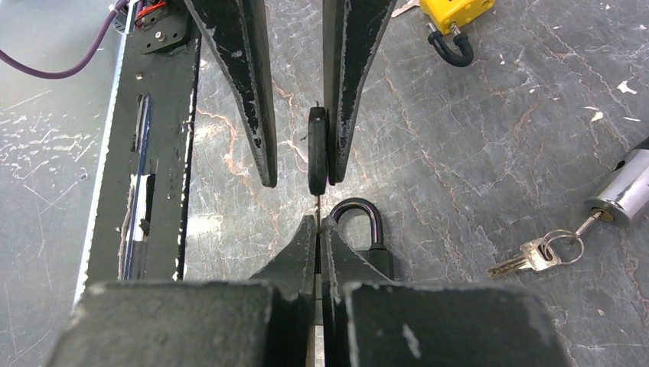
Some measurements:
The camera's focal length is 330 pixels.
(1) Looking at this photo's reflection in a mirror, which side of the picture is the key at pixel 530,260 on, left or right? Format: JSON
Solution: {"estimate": "left"}
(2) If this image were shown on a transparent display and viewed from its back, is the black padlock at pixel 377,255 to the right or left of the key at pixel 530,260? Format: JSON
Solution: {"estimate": "right"}
